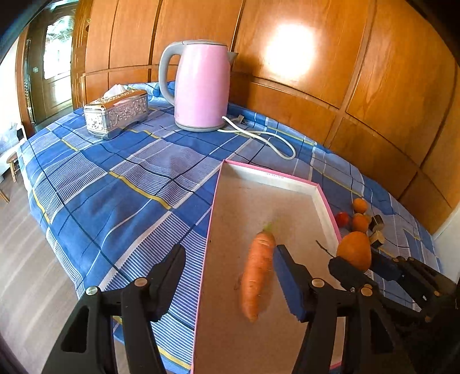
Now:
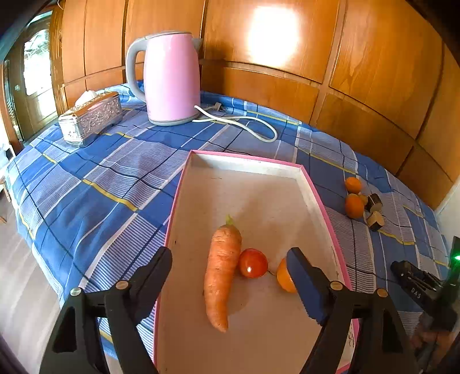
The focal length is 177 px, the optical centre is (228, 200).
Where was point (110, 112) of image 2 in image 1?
[138, 109]
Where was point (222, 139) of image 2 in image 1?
[246, 151]
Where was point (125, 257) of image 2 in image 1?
[159, 252]
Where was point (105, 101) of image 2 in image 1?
[134, 98]
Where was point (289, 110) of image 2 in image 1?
[306, 130]
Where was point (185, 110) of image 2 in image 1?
[213, 119]
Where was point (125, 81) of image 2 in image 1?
[150, 81]
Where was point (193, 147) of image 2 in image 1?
[220, 156]
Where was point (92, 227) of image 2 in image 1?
[124, 219]
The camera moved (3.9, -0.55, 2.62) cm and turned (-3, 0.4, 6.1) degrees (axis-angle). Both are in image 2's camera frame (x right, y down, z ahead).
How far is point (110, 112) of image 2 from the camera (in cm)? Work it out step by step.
Match in image 1: (138, 109)
Lens distortion: too large to triangulate
Depth by eye ≈ 36.1 cm
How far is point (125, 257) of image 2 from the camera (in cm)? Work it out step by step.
Match in image 1: (159, 252)
Lens distortion: too large to triangulate
Depth by eye ≈ 16.4 cm
